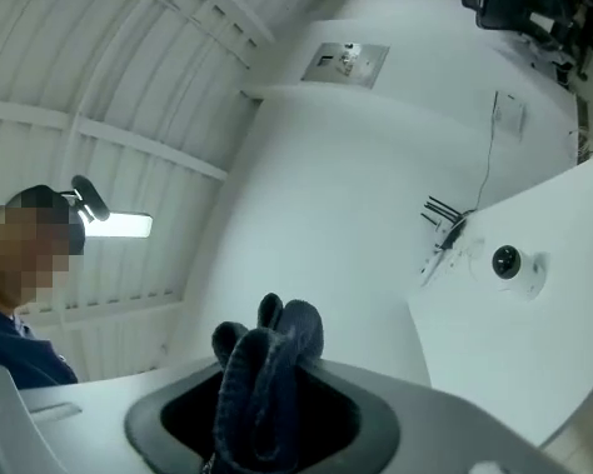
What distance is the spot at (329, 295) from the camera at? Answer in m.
About 1.378m
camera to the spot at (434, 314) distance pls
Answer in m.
About 0.633m
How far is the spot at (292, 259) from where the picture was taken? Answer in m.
About 1.532m
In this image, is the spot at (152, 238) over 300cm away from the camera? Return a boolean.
False
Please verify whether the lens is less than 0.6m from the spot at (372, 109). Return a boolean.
False
